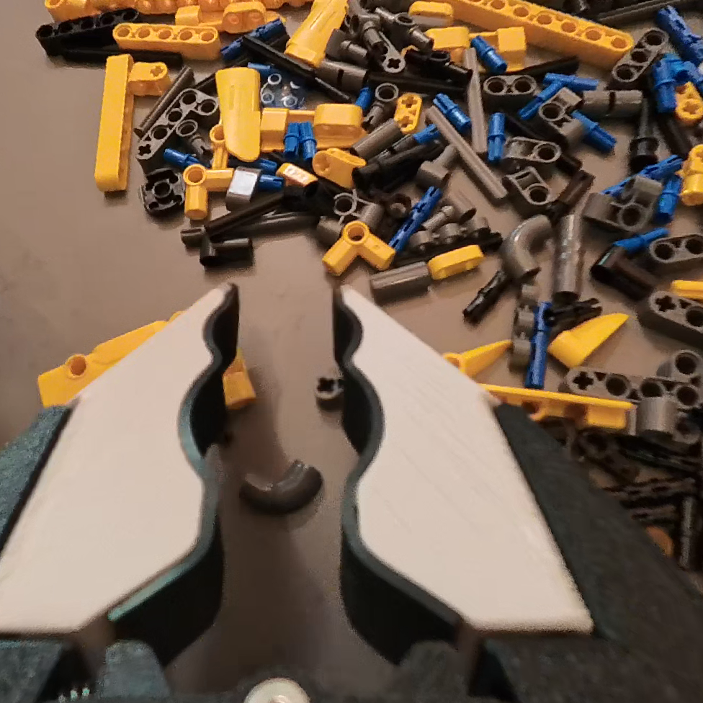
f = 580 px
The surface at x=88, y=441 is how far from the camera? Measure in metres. 0.084 metres
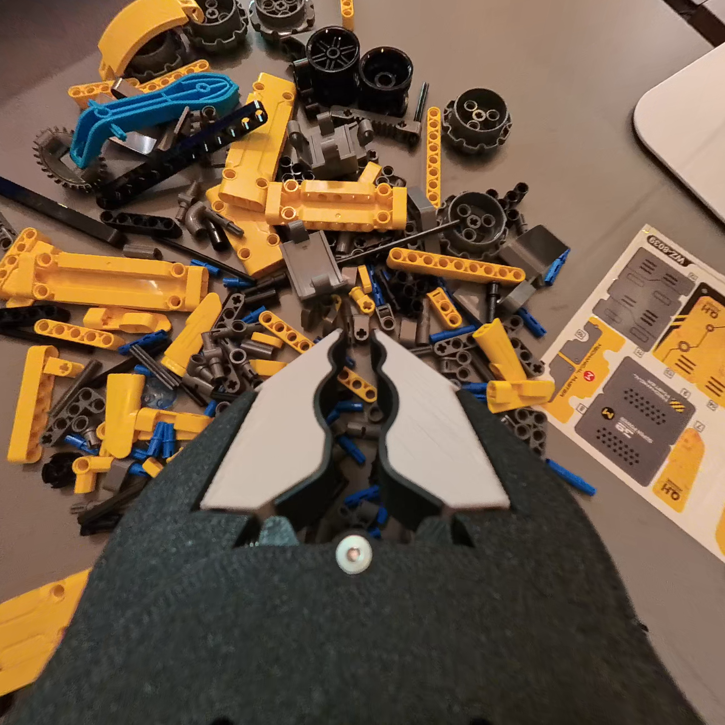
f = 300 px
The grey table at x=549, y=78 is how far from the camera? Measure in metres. 0.193 metres
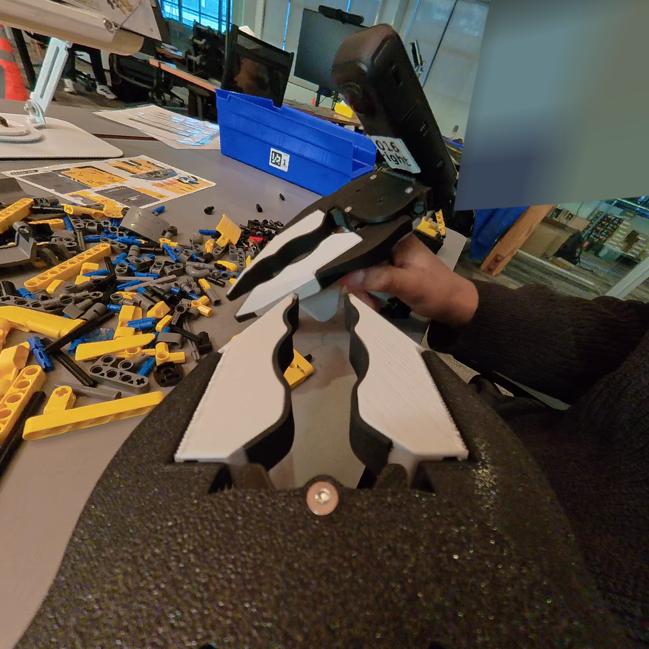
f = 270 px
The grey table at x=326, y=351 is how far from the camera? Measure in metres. 0.222 metres
